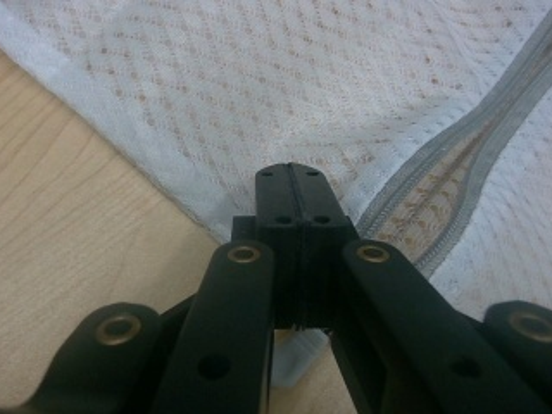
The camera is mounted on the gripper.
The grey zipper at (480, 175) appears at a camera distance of one hundred twenty-five millimetres.
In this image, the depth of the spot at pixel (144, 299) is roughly one hundred two millimetres.
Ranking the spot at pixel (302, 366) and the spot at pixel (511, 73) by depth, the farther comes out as the spot at pixel (511, 73).
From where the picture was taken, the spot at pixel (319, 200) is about ninety millimetres away.
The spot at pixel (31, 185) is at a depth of one hundred nine millimetres.
